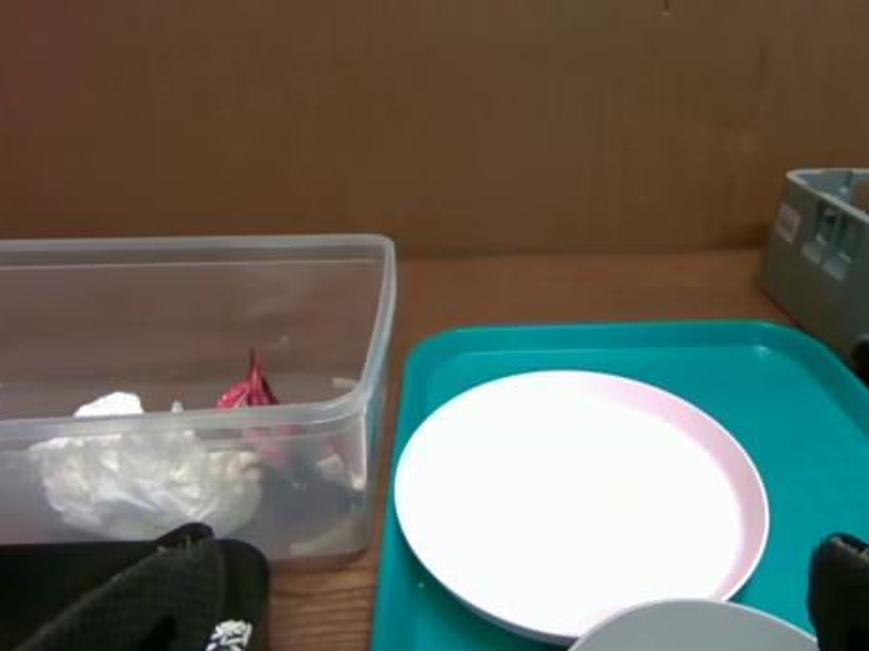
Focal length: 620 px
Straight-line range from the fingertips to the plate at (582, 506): 230 mm.
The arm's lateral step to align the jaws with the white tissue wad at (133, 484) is 154 mm left.
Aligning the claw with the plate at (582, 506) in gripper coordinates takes 33 mm right and 143 mm down.
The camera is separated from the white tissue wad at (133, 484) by 244 mm.
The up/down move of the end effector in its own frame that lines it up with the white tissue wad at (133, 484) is 87 mm down.
